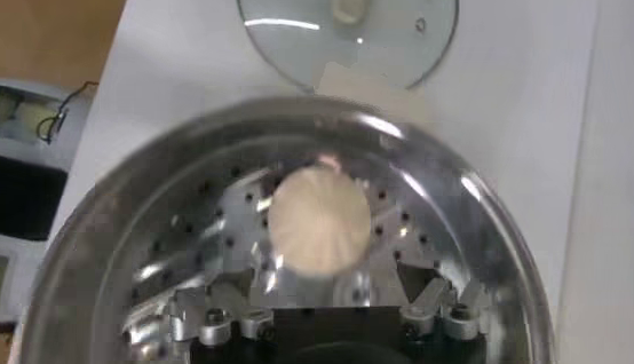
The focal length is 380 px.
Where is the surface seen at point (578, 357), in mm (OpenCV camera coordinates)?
(304, 204, 428)

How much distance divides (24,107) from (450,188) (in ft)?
3.781

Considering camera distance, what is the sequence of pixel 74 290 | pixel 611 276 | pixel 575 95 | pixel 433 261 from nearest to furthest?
pixel 74 290 < pixel 433 261 < pixel 611 276 < pixel 575 95

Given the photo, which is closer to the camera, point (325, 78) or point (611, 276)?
point (325, 78)

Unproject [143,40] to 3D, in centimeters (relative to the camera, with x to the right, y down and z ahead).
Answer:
(-20.7, -16.8, 45.2)

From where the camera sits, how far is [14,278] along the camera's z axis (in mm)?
849

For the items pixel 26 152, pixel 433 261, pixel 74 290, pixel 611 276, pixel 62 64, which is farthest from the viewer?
pixel 62 64

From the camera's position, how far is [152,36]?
45.4cm

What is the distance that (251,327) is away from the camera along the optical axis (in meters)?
0.147

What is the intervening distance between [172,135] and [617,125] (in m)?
0.549

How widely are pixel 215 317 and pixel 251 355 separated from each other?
2.3 centimetres

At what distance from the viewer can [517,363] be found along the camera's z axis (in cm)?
23.3

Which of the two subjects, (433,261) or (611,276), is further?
(611,276)

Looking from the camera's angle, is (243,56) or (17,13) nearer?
(243,56)

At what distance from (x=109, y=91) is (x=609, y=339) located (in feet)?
2.137

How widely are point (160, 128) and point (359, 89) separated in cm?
27.6

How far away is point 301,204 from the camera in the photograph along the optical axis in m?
0.234

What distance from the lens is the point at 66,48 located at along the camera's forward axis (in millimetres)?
1150

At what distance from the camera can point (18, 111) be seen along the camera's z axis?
3.236 feet

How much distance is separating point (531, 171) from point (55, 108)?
1.071 meters

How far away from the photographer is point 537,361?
22.0cm

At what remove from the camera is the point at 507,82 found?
0.485 m

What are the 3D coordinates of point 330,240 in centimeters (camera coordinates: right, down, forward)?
(0.8, 3.6, 22.7)
